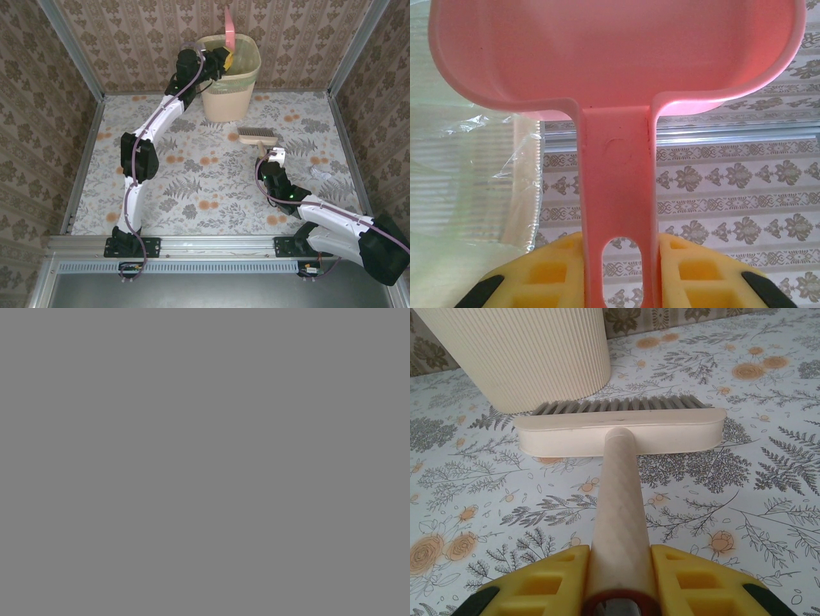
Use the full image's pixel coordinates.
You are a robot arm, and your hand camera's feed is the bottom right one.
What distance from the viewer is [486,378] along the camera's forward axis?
0.326 m

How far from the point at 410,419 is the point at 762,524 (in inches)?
21.04

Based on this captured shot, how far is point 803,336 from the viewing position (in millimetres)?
370

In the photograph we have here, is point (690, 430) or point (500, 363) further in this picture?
point (500, 363)

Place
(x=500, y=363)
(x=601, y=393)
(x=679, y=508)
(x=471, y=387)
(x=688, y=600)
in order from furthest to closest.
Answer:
1. (x=471, y=387)
2. (x=601, y=393)
3. (x=500, y=363)
4. (x=679, y=508)
5. (x=688, y=600)

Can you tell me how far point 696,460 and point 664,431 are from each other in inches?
4.38

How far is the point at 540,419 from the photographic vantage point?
18.0cm

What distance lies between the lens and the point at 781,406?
0.291m

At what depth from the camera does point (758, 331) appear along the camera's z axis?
1.311 feet

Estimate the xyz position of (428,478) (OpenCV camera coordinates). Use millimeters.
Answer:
(-246, 22, 322)

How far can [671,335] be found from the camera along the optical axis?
0.443 meters

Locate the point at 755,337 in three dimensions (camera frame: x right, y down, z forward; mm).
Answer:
(220, -197, 392)

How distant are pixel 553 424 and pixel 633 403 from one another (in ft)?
0.245

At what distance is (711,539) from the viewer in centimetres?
21.2

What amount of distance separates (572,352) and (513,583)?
298 mm

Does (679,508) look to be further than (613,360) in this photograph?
No

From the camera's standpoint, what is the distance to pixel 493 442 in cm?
34.5
